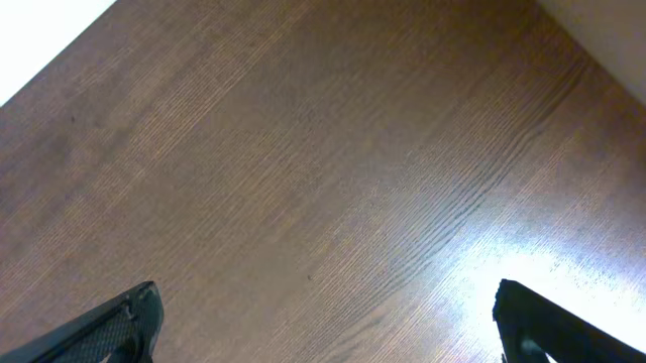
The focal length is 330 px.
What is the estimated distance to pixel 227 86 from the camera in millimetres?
336

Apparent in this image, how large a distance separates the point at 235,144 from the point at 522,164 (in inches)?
12.08

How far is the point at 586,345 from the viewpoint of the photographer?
2.38 inches

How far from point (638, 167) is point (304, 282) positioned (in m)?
0.391

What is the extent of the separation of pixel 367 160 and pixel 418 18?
0.547ft

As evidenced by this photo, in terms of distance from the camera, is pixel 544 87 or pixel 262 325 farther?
pixel 544 87

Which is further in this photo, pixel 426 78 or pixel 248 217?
pixel 426 78

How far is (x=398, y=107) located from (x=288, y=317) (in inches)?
9.63

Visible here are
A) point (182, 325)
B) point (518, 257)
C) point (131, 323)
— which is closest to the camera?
point (131, 323)

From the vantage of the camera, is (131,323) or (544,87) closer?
(131,323)

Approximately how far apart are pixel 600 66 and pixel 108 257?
0.565m

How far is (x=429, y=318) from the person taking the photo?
337 millimetres

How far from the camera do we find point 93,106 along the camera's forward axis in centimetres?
32.5

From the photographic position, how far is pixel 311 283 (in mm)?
331

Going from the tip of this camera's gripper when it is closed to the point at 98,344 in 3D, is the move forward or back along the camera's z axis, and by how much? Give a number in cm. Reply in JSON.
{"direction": "back", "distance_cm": 2.3}

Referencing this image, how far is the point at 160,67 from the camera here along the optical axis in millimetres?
332

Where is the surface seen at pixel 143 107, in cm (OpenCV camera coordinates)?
(-17.8, -7.4, 32.9)

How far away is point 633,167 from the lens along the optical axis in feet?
1.188

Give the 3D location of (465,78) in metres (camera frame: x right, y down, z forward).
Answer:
(0.159, -0.111, 0.355)

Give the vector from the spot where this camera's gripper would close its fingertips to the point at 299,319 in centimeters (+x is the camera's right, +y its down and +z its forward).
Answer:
(-2.1, 10.5, 23.4)

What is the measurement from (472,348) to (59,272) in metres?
0.422

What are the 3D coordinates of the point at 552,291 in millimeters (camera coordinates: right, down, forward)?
(250, 120, 348)

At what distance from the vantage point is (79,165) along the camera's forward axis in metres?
0.321

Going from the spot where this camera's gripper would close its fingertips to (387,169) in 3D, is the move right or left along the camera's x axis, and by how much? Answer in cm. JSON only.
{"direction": "right", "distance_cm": 7.0}

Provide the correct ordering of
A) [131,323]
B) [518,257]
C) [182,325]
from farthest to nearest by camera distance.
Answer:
[518,257] > [182,325] > [131,323]

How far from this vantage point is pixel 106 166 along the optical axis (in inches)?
12.72

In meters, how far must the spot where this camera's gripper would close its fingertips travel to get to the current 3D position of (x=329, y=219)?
0.241
